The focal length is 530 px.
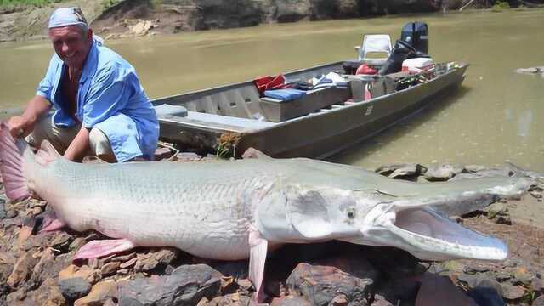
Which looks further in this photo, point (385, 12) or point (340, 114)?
point (385, 12)

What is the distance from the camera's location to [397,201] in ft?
7.98

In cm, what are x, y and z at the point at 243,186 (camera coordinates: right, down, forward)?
(-16, 19, 302)

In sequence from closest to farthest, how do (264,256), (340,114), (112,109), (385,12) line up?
(264,256)
(112,109)
(340,114)
(385,12)

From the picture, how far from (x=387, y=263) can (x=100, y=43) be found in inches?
119

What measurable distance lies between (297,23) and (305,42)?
29.6ft

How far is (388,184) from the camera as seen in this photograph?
265 cm

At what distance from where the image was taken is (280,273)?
309 cm

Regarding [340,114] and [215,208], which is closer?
[215,208]

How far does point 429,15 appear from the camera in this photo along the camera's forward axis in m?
33.8

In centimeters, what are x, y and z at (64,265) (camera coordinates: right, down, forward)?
(-137, 74, 346)

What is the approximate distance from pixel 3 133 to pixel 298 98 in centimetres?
500

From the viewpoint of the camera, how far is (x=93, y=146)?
410 cm

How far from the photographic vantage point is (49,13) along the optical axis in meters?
28.1

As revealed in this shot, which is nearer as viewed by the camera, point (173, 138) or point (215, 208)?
point (215, 208)

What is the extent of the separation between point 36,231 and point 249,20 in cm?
2922

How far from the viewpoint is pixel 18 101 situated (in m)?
13.0

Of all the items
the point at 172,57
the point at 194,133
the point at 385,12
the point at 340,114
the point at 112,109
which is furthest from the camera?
the point at 385,12

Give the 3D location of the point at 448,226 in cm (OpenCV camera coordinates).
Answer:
(84, 35, 249)

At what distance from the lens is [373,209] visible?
2.49 meters

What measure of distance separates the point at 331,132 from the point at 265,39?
61.9 feet

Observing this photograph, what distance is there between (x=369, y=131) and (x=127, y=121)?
5266 millimetres

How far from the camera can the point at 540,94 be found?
1134 centimetres
